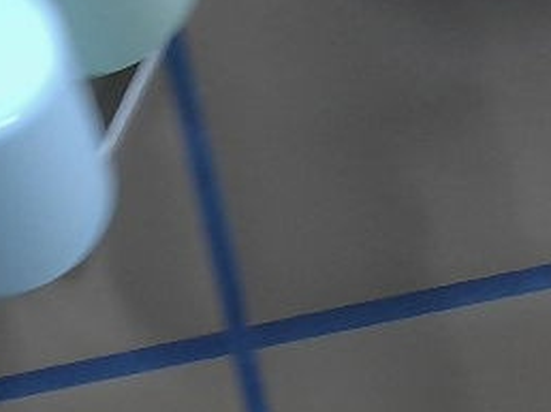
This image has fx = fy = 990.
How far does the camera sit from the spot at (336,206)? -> Roughly 0.400 meters
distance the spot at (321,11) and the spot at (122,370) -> Roughly 0.163 meters
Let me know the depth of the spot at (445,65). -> Roughly 0.405 meters
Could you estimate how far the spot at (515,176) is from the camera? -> Roughly 0.403 meters
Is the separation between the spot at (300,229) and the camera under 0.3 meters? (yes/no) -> No
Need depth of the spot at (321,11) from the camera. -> Roughly 0.405 meters
